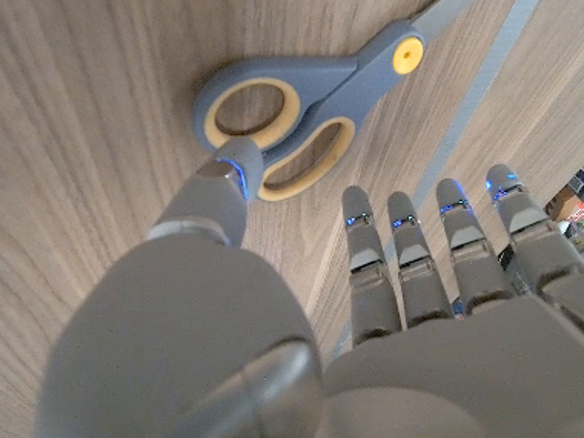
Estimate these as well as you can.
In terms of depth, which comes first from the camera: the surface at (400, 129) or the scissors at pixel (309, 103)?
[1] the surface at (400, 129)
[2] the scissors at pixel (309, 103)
2

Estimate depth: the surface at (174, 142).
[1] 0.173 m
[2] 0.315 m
1

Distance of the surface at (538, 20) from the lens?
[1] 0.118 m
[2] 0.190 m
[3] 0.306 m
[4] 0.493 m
2

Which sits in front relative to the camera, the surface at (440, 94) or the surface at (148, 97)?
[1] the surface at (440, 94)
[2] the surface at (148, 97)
2

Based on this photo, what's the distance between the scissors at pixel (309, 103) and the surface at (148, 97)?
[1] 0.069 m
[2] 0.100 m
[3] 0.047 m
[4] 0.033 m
1

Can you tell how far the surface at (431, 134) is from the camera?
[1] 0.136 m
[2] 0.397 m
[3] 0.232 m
3

